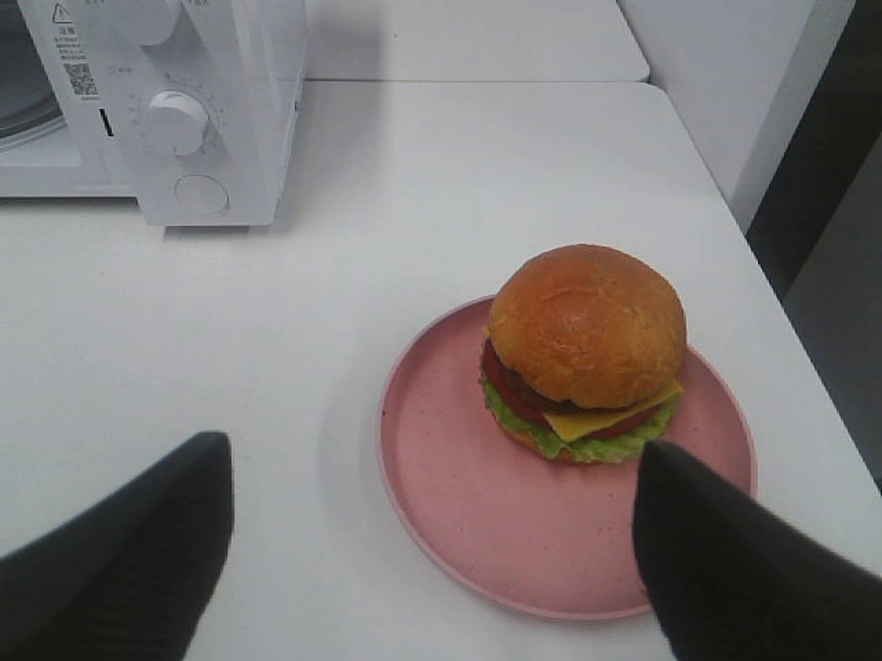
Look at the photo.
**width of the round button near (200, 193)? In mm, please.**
approximately 35 mm

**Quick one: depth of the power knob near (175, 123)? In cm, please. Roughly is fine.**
approximately 42 cm

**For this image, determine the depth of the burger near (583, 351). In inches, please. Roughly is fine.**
approximately 13 in

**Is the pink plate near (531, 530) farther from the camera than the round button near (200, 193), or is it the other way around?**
the round button

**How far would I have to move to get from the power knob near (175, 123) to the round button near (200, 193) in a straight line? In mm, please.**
approximately 67 mm

